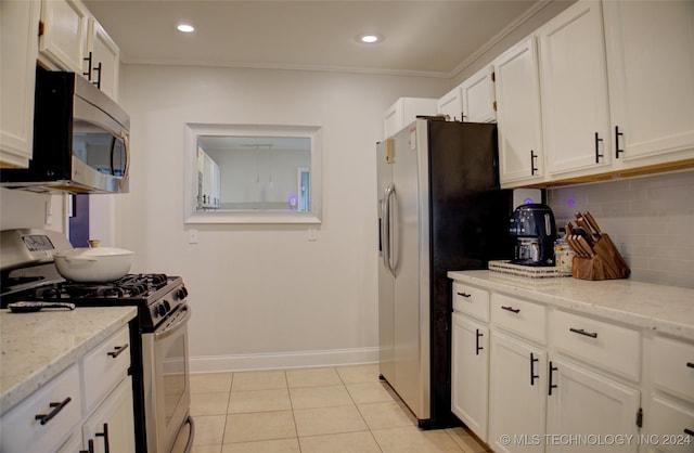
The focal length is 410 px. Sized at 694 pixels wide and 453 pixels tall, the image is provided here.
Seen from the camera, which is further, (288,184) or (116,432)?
(288,184)

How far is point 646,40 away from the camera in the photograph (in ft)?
5.10

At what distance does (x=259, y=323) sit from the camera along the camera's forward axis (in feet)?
11.4

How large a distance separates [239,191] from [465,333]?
7.20ft

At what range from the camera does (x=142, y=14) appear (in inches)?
105

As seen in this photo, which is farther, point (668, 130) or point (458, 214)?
point (458, 214)

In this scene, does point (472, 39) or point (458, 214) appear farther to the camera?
point (472, 39)

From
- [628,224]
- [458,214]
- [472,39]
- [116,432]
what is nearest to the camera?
[116,432]

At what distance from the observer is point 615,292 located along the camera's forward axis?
5.31ft

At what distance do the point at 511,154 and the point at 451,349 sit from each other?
118 cm

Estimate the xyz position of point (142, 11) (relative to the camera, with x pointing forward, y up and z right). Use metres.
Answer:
(2.62, 1.38, -1.31)

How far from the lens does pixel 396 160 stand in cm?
270

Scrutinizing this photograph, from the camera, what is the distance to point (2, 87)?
4.27ft

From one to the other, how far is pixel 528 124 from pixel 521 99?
16 centimetres

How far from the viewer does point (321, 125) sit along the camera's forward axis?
11.7ft

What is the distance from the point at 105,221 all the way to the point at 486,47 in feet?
10.4

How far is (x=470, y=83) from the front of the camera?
109 inches

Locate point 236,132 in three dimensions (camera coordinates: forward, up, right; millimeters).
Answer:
(3492, 800, -939)

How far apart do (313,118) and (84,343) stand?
2.78m

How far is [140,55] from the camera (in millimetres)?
3266

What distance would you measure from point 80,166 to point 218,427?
1664 mm

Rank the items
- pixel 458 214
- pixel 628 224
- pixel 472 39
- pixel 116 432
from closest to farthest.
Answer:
pixel 116 432 → pixel 628 224 → pixel 458 214 → pixel 472 39

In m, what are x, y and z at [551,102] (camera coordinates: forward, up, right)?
(2.04, 0.62, 1.02)
